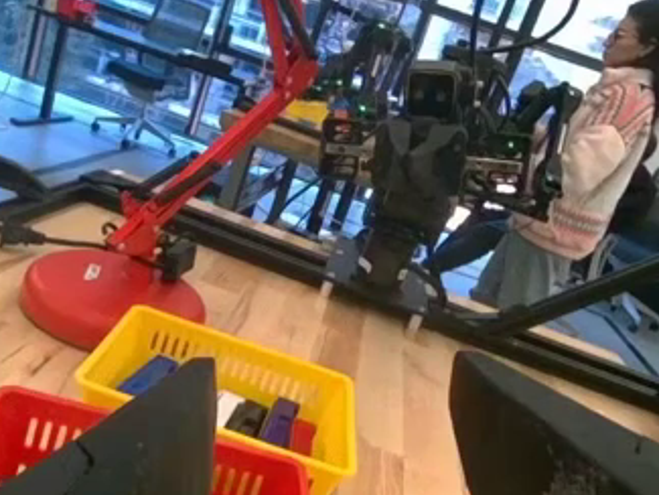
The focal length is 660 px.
How far does the hand need to go straight ahead to be even with the yellow bin located at <262, 374>? Roughly is fine. Reply in plain English. Answer: Ignoring sideways offset, the yellow bin located at <262, 374> is ahead of the fingertips along the gripper's axis by 28 centimeters.
The gripper must shift which way to line up with the yellow bin located at <262, 374>, left or right? Reply in plain English. Answer: The side of the gripper that the yellow bin located at <262, 374> is on is the left.
